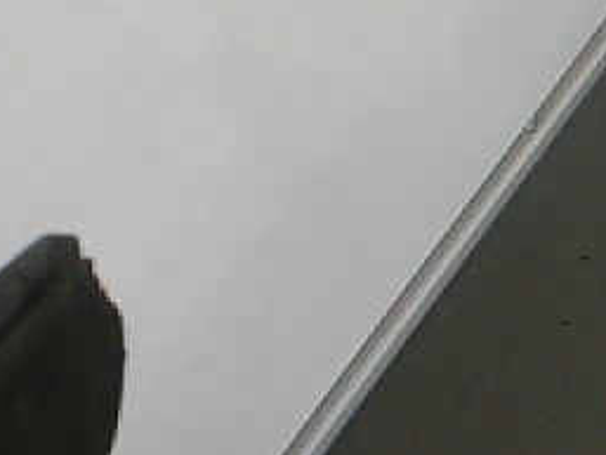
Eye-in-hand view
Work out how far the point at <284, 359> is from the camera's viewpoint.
0.47 m

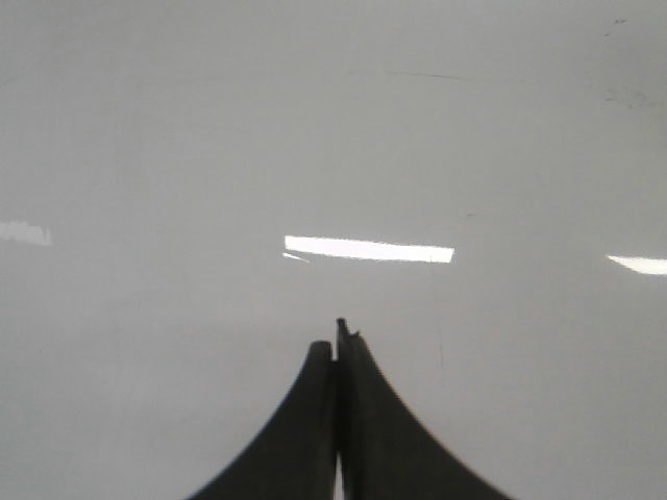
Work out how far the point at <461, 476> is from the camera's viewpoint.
0.07 m

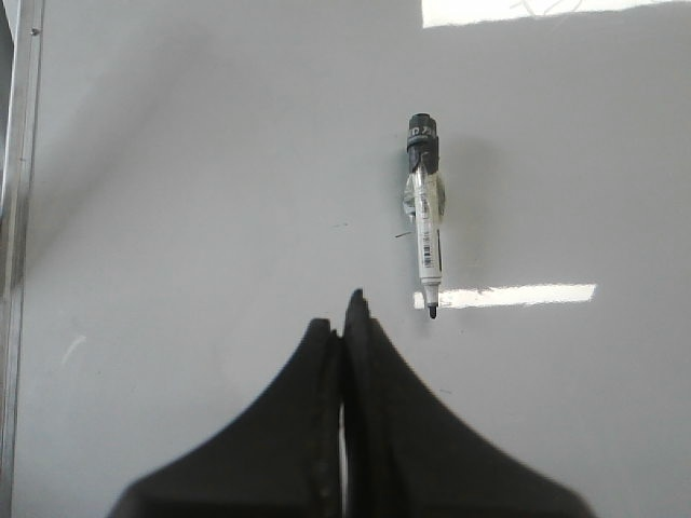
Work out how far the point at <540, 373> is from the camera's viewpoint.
0.35 m

